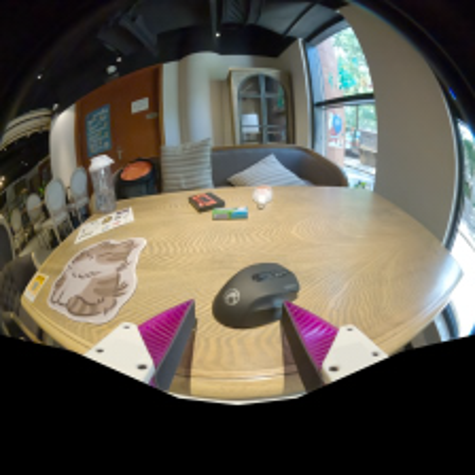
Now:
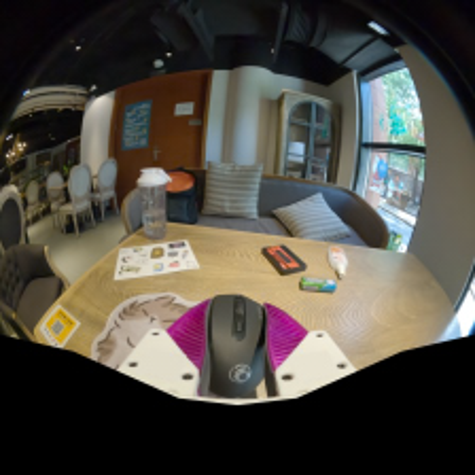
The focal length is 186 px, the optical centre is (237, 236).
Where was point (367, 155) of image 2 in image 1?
[322, 114]
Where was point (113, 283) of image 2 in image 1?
[73, 246]
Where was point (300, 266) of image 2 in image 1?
[217, 203]
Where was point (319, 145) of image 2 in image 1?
[276, 114]
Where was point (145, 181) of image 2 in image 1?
[93, 167]
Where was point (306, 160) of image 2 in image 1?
[261, 129]
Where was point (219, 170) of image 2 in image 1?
[171, 152]
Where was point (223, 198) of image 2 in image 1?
[178, 176]
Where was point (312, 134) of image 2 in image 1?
[264, 104]
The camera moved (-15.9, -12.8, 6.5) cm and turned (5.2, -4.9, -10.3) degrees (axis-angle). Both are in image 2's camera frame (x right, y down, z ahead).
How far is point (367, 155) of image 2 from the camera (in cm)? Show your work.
In image 1: (322, 114)
Lens distortion: too large to triangulate
Depth ~ 161.0 cm
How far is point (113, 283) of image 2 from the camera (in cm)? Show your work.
In image 1: (73, 246)
Lens distortion: too large to triangulate
Depth ~ 35.0 cm
